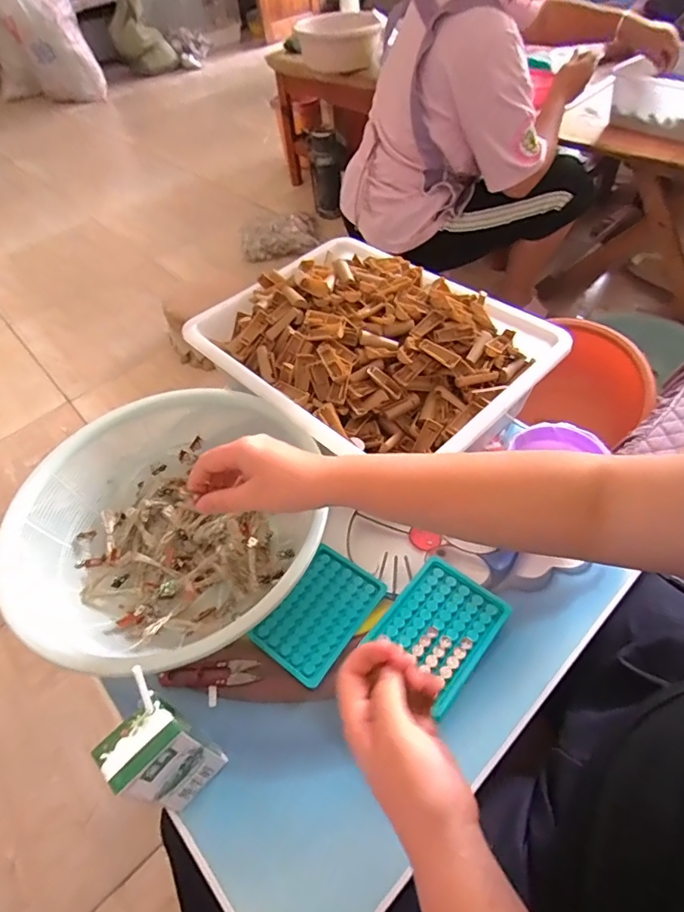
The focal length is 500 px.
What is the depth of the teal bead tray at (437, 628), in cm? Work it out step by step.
Opposite edges: (510, 610), (432, 715)
Real size across the line of sight ~ 12.8 cm
Size in pixels = sqrt((510 - 432)**2 + (715 - 610)**2) = 131 px
Depth = focal length * real size / size in pixels = 500 * 12.8 / 131 = 48.9 cm
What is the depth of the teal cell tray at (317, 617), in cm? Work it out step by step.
Opposite edges: (354, 563), (278, 665)
Real size across the line of sight ~ 13.5 cm
Size in pixels = sqrt((354 - 278)**2 + (665 - 563)**2) = 127 px
Depth = focal length * real size / size in pixels = 500 * 13.5 / 127 = 53.1 cm
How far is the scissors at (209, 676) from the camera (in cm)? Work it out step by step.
Opposite edges: (159, 678), (259, 671)
Real size across the line of sight ~ 10.1 cm
Size in pixels = sqrt((259 - 159)**2 + (678 - 671)**2) = 100 px
Depth = focal length * real size / size in pixels = 500 * 10.1 / 100 = 50.5 cm
